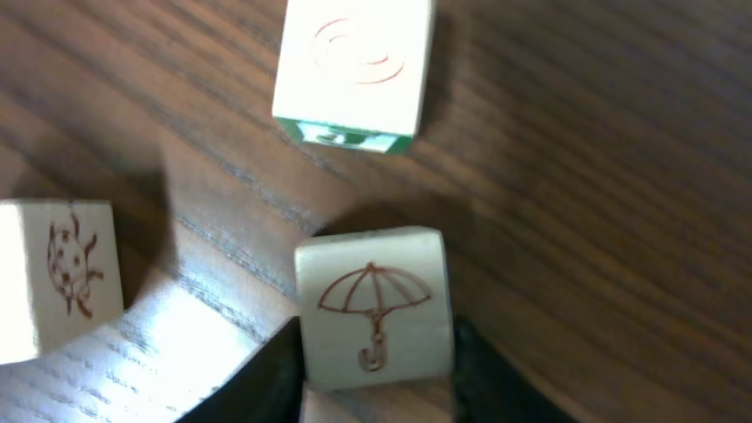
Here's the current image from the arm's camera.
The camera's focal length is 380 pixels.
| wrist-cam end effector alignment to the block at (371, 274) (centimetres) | 0.0 to the right, then 2.4 up |
